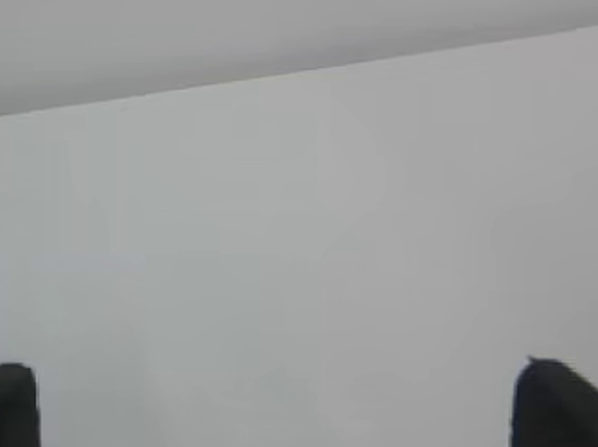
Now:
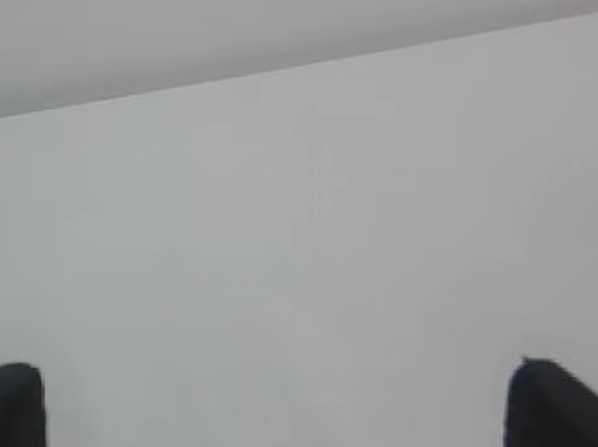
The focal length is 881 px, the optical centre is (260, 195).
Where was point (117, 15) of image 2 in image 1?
[190, 2]
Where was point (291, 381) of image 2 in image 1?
[375, 369]
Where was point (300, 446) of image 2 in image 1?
[387, 433]
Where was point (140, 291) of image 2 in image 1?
[219, 275]
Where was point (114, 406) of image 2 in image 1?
[199, 386]
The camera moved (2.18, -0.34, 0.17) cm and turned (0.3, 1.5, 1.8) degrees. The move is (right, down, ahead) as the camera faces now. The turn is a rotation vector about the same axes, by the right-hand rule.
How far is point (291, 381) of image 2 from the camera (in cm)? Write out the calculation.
Match in image 1: (375, 369)
Lens distortion: small
Without the rotation = (375, 369) rotated by (-0.3, -1.5, -1.8) degrees = (357, 370)
Shift in x = 357 - 291 = 66 px
Pixels from centre = 357 - 260 = 97 px
Depth = (focal length · move right - pixels from centre · move ahead) / shift = (881 · 2.18 - 97 · 0.17) / 66 = (1920.58 - 16.49) / 66 = 1904.09 / 66 = 28.8 cm
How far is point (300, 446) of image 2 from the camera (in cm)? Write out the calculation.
Match in image 1: (387, 433)
Lens distortion: small
Without the rotation = (387, 433) rotated by (-0.3, -1.5, -1.8) degrees = (371, 433)
Shift in x = 371 - 300 = 71 px
Pixels from centre = 371 - 260 = 111 px
Depth = (focal length · move right - pixels from centre · move ahead) / shift = (881 · 2.18 - 111 · 0.17) / 71 = (1920.58 - 18.87) / 71 = 1901.71 / 71 = 26.8 cm
